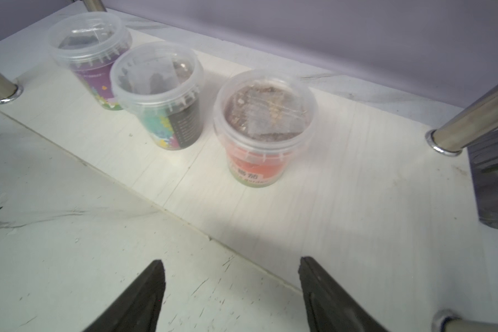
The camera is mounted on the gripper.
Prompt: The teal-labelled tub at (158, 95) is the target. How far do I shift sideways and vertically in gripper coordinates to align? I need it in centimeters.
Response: 5.0 cm to the left, then 6.9 cm up

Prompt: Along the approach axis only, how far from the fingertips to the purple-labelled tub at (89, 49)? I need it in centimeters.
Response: about 11.4 cm

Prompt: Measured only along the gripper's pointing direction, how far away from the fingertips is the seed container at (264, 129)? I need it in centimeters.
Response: about 5.5 cm

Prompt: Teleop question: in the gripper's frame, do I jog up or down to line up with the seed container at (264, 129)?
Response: up

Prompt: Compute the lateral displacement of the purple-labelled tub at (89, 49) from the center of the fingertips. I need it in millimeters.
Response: 119 mm to the left

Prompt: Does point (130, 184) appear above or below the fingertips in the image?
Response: above

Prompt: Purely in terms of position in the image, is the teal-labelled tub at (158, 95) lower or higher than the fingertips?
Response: higher

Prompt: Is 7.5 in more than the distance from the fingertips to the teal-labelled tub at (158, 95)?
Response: yes

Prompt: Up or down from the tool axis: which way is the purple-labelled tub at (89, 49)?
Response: up

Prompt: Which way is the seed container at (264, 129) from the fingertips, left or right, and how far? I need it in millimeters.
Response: 21 mm to the right

